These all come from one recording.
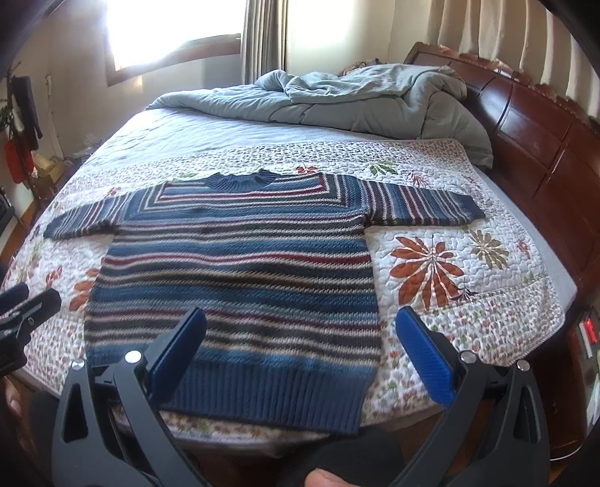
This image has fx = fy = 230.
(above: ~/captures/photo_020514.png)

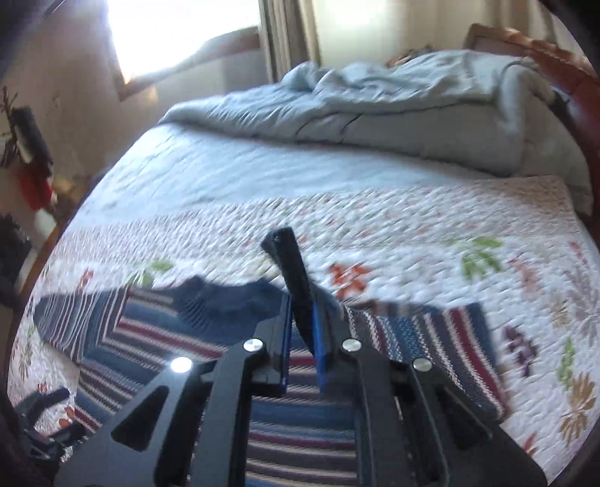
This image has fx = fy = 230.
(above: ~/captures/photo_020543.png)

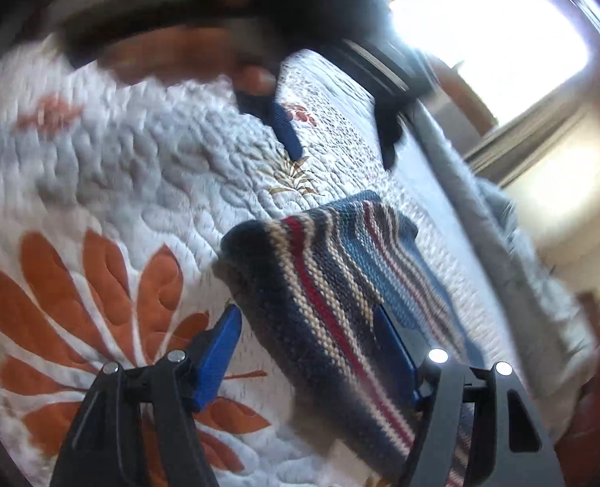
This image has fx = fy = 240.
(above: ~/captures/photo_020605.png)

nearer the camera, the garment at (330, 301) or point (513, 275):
The garment at (330, 301).
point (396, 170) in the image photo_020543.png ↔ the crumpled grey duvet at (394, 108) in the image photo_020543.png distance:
6.5 in.
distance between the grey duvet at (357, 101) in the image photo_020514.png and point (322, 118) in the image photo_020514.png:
6.2 in.
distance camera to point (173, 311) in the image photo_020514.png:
11.5 in.
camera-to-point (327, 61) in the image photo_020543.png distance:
46.7 in.
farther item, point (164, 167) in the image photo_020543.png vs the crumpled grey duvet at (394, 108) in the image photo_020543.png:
Point (164, 167) in the image photo_020543.png.
